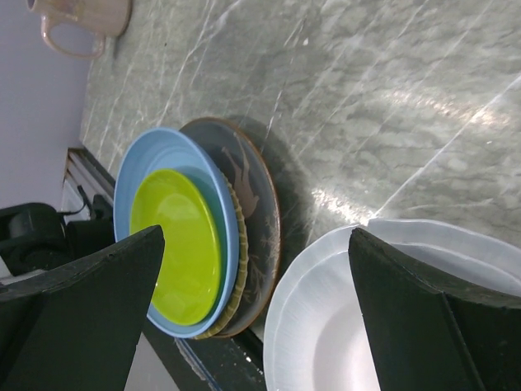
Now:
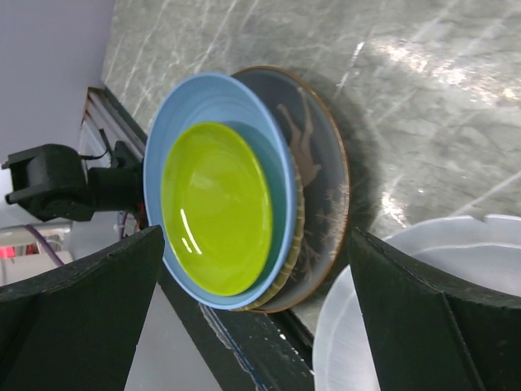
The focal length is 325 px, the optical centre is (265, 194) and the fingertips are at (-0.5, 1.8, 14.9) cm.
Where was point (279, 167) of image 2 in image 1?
[222, 201]
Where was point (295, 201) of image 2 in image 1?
[237, 229]
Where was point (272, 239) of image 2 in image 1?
[221, 266]
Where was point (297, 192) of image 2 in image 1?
[238, 221]
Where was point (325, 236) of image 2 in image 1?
[268, 257]
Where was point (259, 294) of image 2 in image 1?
[215, 317]
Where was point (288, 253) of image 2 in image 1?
[236, 276]
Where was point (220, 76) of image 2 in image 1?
[166, 130]
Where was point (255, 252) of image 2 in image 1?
[209, 281]
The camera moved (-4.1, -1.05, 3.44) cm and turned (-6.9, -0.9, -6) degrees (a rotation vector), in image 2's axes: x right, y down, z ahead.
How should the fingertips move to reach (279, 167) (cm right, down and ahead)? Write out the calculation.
Match in image 1: (222, 201)
Lens distortion: small
Without the rotation = (222, 201) rotated by (6.9, 0.9, 6) degrees = (229, 158)
Shift in x = 229 - 279 = -50 px
Pixels from centre = 229 - 265 = -36 px
Depth = (focal length * move right - pixels from centre * move ahead) / shift = (325 * (-4.1) - (-36) * 3.44) / (-50) = (-1332.5 - (-123.84)) / (-50) = -1208.66 / (-50) = 24.2 cm
Right of the camera = (x - centre x) * depth / focal length = (279 - 265) * 24.2 / 325 = 1.0 cm
Down from the camera = (y - centre y) * depth / focal length = (167 - 194) * 24.2 / 325 = -2.0 cm
Offset = (right, down, depth) - fingertips = (1.0, -2.0, 24.2) - (-0.5, 1.8, 14.9) = (1.5, -3.8, 9.3) cm
Would closing now pinch that exact spot? no
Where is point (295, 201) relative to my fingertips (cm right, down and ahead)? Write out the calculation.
Match in image 1: (237, 229)
Lens distortion: small
Without the rotation = (237, 229) rotated by (6.9, 0.9, 6) degrees = (241, 187)
Shift in x = 241 - 295 = -54 px
Pixels from centre = 241 - 265 = -24 px
Depth = (focal length * move right - pixels from centre * move ahead) / shift = (325 * (-4.1) - (-24) * 3.44) / (-54) = (-1332.5 - (-82.56)) / (-54) = -1249.94 / (-54) = 23.1 cm
Right of the camera = (x - centre x) * depth / focal length = (295 - 265) * 23.1 / 325 = 2.1 cm
Down from the camera = (y - centre y) * depth / focal length = (201 - 194) * 23.1 / 325 = 0.5 cm
Offset = (right, down, depth) - fingertips = (2.1, 0.5, 23.1) - (-0.5, 1.8, 14.9) = (2.6, -1.3, 8.2) cm
Would closing now pinch that exact spot? no
